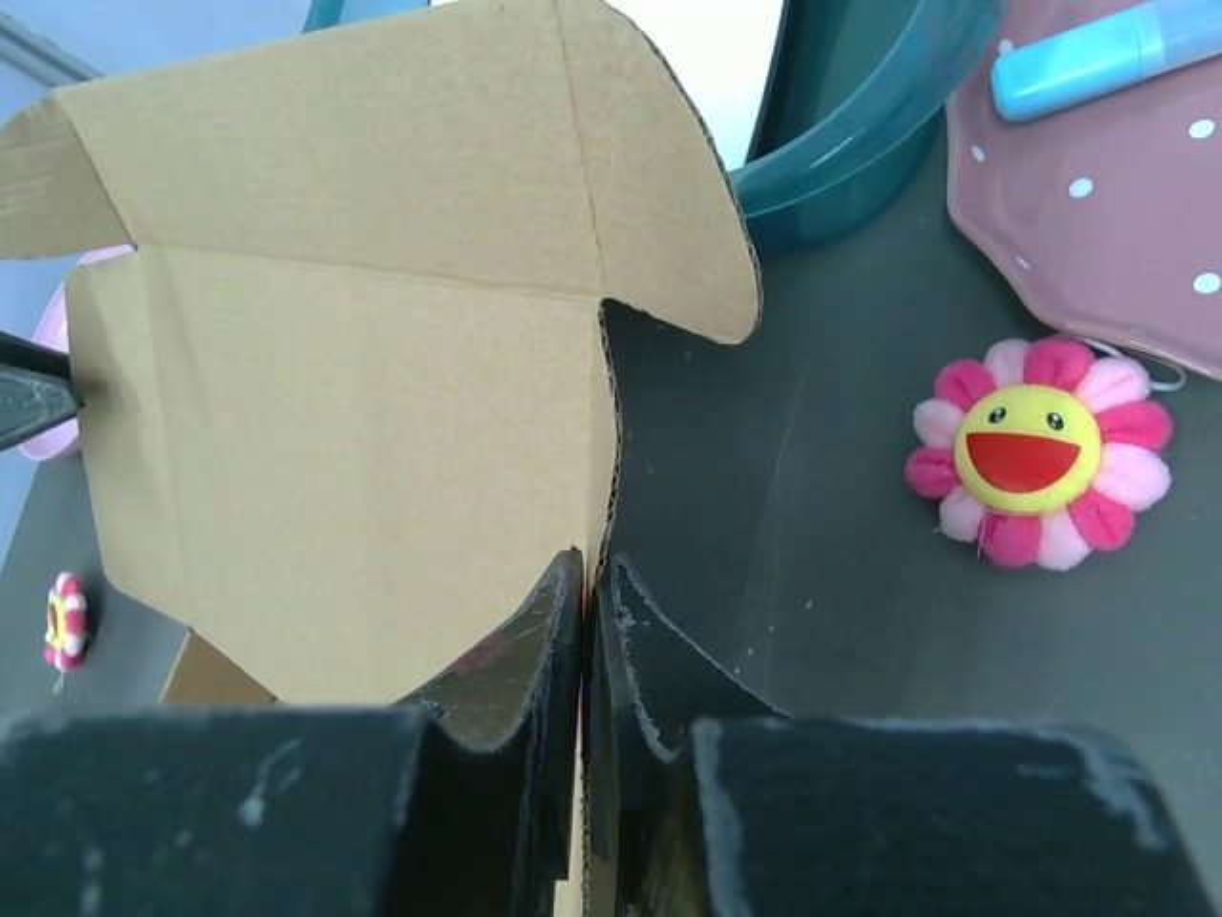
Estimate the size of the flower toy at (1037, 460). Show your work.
True size ≈ 6.7 cm
Opposite edges: (1034, 562), (1042, 340)
Apparent size = sqrt((1042 - 1034)^2 + (562 - 340)^2) = 222 px
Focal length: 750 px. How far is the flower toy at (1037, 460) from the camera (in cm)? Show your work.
Depth = focal length * true size / apparent size = 750 * 6.7 / 222 = 22.6 cm
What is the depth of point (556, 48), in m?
0.14
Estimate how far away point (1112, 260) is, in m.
0.23
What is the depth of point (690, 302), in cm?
15.3
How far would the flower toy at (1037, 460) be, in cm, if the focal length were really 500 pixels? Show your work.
Depth = focal length * true size / apparent size = 500 * 6.7 / 222 = 15.1 cm
